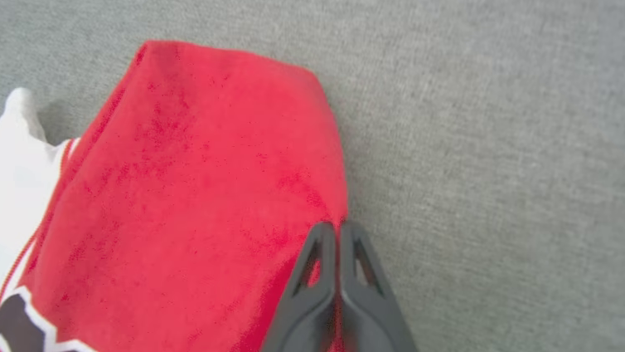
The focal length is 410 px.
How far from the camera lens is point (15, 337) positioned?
12.2cm

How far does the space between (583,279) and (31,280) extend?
7.41 inches

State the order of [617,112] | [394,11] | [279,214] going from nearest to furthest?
[279,214]
[617,112]
[394,11]

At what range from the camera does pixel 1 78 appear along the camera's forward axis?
0.725 feet

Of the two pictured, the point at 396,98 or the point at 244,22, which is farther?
the point at 244,22

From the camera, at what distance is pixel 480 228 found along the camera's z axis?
14.8cm

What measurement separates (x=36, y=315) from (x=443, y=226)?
14.0 cm

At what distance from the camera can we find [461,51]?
175mm

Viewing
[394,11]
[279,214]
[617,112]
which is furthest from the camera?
[394,11]

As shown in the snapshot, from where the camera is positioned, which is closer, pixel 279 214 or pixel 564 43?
pixel 279 214

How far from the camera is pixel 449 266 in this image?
146mm

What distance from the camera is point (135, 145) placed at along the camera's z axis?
0.497ft

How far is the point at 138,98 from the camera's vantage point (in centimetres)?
15.7

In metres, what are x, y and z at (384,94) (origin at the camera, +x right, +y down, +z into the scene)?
(0.031, -0.035, 0.174)

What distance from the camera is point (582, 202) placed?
0.145 m

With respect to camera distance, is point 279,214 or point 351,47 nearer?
point 279,214

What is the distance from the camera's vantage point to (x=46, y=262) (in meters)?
0.131

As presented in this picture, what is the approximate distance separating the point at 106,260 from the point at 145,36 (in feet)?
0.411

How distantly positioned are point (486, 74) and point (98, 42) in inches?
7.44

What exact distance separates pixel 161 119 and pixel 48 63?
10.8cm

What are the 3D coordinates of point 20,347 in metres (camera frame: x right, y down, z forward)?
(-0.088, 0.052, 0.120)

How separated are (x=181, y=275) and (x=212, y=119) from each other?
5.9 centimetres

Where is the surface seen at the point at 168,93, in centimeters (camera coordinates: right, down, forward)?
(-5.4, -3.1, 15.8)
